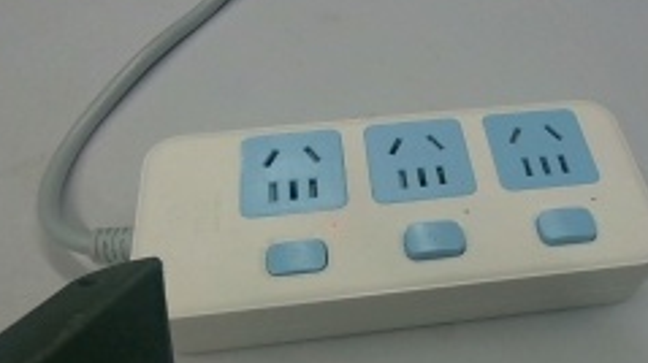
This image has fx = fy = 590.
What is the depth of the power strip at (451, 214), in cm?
18.7
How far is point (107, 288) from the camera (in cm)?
7.8
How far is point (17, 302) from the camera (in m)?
0.200
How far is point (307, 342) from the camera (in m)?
0.194
